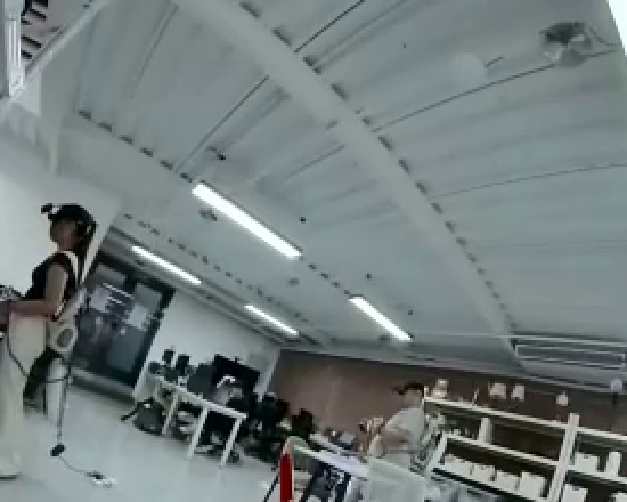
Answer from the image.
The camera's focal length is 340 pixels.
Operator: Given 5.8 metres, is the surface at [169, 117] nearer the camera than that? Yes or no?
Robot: yes
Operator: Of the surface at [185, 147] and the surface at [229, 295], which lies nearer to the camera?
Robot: surface at [185, 147]
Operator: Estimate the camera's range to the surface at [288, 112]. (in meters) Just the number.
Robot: 2.58
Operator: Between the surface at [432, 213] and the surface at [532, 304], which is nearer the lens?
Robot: surface at [432, 213]
